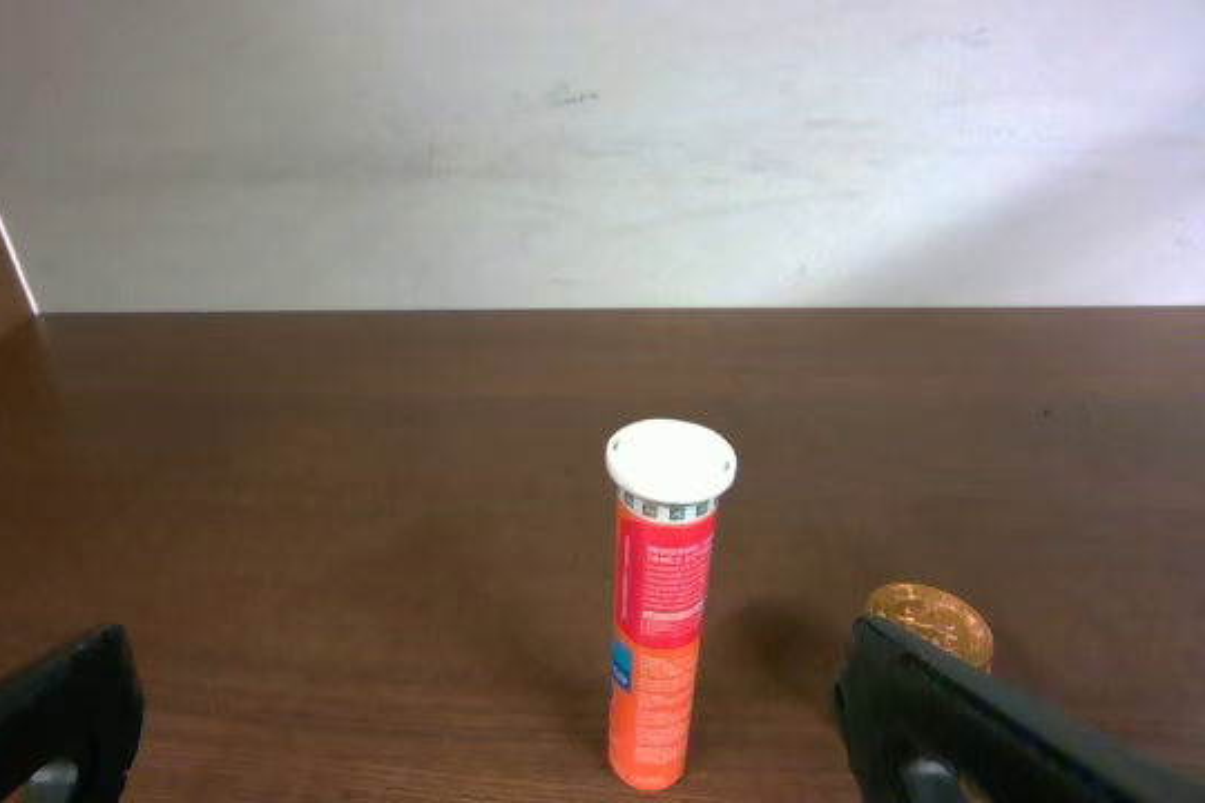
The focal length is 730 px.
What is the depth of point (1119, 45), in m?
0.479
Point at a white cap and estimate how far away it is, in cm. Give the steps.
Location: (668, 458)
Opposite edges: (608, 461), (735, 461)
Span in the image = 735 - 608 = 127 px
Real span: about 3.2 cm
Distance = focal length * real span / span in the image = 730 * 3.2 / 127 = 18.4 cm
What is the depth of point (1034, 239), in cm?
54.7
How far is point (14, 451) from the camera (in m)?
0.488
